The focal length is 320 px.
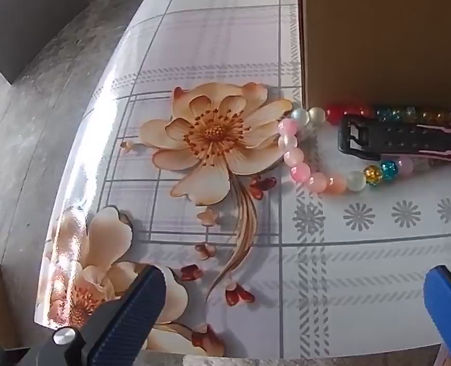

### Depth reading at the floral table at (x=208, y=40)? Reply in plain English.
I'd estimate 227 millimetres.

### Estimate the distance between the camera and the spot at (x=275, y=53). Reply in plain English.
It's 208 millimetres away.

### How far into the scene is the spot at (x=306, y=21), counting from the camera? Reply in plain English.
That's 124 millimetres.

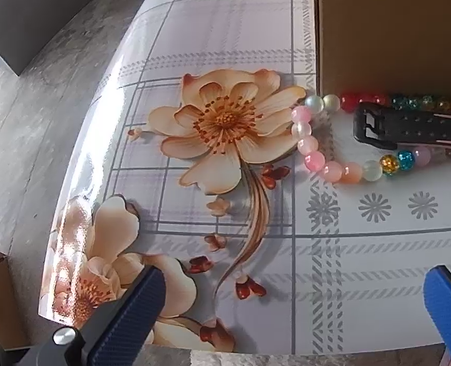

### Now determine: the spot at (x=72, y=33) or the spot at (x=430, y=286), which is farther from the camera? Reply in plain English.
Probably the spot at (x=72, y=33).

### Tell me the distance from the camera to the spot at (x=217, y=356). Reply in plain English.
Roughly 172 millimetres from the viewpoint.

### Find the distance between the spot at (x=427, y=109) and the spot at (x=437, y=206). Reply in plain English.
That's roughly 57 millimetres.

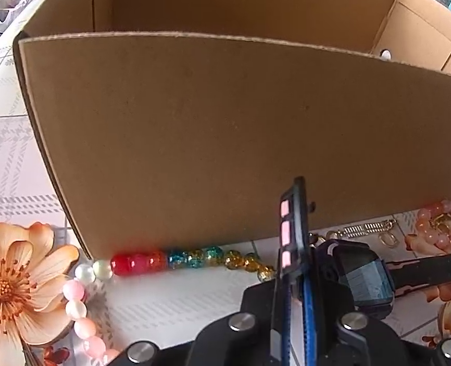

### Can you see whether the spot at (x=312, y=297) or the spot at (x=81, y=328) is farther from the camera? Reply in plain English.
the spot at (x=81, y=328)

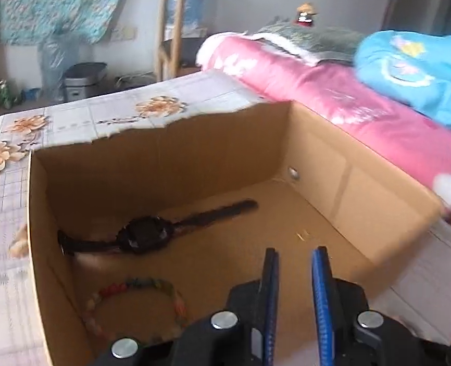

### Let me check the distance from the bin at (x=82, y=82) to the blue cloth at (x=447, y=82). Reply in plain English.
roughly 1609 millimetres

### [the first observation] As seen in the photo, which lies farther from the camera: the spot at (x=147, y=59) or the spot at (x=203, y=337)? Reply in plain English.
That would be the spot at (x=147, y=59).

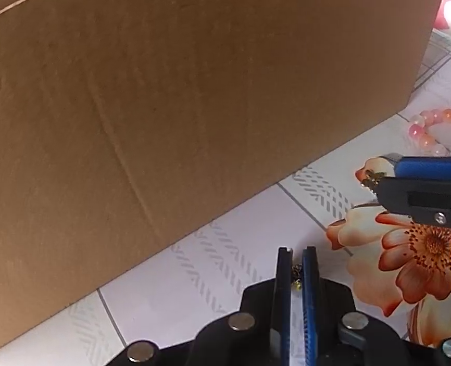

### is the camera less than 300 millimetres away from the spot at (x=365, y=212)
Yep.

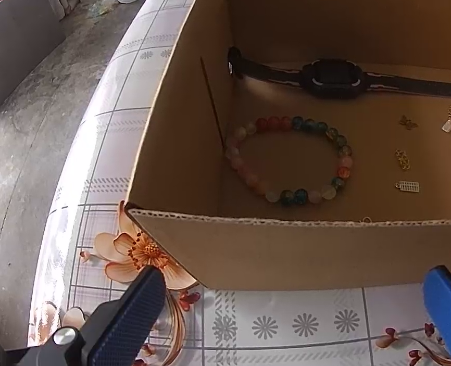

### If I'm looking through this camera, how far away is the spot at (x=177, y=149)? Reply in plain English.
I'd say 155 millimetres.

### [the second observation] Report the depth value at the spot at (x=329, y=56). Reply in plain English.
Estimated at 140 millimetres.

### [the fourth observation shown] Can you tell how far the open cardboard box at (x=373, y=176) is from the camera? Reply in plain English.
Depth: 287 millimetres.

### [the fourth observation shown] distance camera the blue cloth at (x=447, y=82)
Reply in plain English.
The camera is 578 millimetres from the blue cloth at (x=447, y=82).

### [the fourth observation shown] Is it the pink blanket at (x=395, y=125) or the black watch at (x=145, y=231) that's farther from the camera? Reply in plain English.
My answer is the pink blanket.

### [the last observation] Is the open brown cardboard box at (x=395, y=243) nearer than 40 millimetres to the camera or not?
Nope.

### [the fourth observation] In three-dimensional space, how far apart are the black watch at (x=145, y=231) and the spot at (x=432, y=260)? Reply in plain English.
I'd say 323 millimetres.

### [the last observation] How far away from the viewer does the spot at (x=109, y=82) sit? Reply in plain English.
Roughly 325 millimetres.

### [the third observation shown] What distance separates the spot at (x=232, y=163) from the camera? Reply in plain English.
Close to 114 millimetres.

